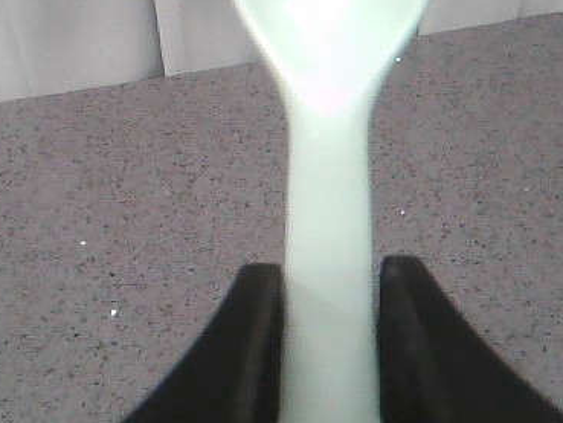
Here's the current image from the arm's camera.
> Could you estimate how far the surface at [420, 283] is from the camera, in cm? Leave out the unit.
10.7
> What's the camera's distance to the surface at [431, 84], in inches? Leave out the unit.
24.0
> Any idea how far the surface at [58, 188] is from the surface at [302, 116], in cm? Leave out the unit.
45.5
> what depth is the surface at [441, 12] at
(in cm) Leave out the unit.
64.7
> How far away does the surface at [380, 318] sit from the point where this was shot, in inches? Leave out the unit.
4.0
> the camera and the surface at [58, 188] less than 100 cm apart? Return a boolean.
true
